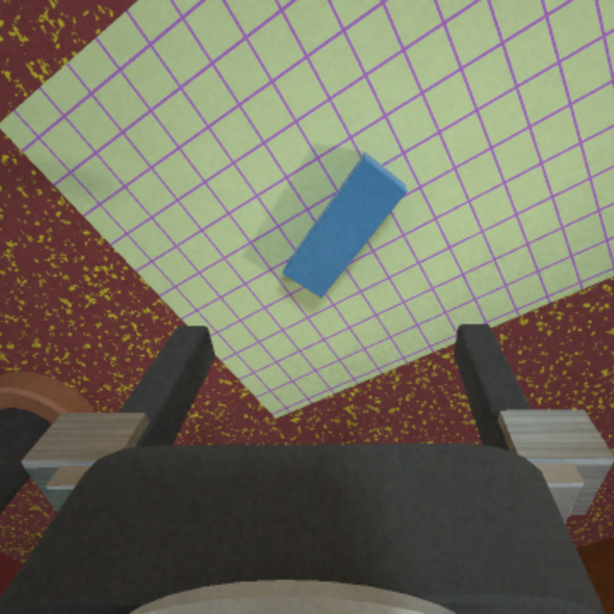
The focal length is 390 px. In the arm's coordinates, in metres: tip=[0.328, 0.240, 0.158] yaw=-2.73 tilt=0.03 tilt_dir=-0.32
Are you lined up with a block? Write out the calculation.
Block: at (345, 225)
Going straight down, the gripper lands at: (346, 242)
Gap right in the picture ≈ -0.001 m
Gap up in the picture ≈ 0.010 m
Picture right, in the arm's axes = (cos(yaw), sin(yaw)) = (cos(-2.73), sin(-2.73)) = (-0.916, -0.400)
Picture up, in the arm's axes = (-sin(yaw), cos(yaw)) = (0.400, -0.916)
Move = gap right × picture right + gap up × picture up = -0.001 × (-0.916, -0.400) + 0.010 × (0.400, -0.916) = (0.005, -0.009) m
New position = tip + move = (0.328, 0.240) + (0.005, -0.009) = (0.333, 0.231) m
Distance to move = √(0.005² + (-0.009)²) = 0.010 m
Lined up (within 0.02 m)? 0.010 < 0.02, so yes
